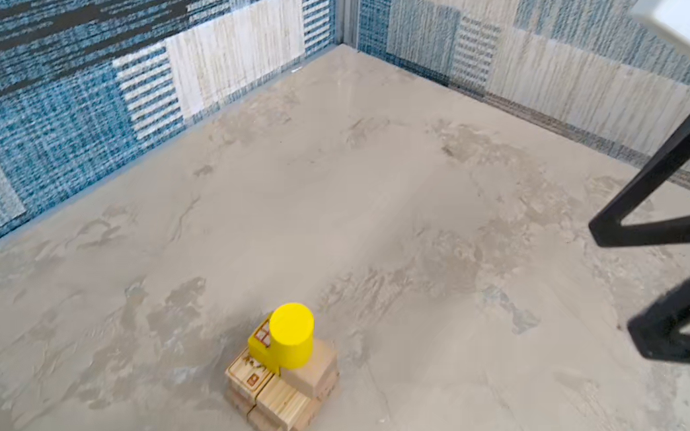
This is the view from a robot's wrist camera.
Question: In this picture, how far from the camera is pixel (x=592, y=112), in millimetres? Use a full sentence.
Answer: The depth of pixel (x=592, y=112) is 632 millimetres.

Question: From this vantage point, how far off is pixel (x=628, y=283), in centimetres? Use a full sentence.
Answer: Pixel (x=628, y=283) sits 45.7 centimetres from the camera.

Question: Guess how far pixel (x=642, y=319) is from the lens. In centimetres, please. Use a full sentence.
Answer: The range from the camera to pixel (x=642, y=319) is 16.6 centimetres.

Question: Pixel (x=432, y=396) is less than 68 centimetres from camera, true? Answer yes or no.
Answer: Yes.

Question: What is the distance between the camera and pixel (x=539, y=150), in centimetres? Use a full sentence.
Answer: From the lens, pixel (x=539, y=150) is about 60.0 centimetres away.

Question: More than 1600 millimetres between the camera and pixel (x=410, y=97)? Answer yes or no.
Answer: No.

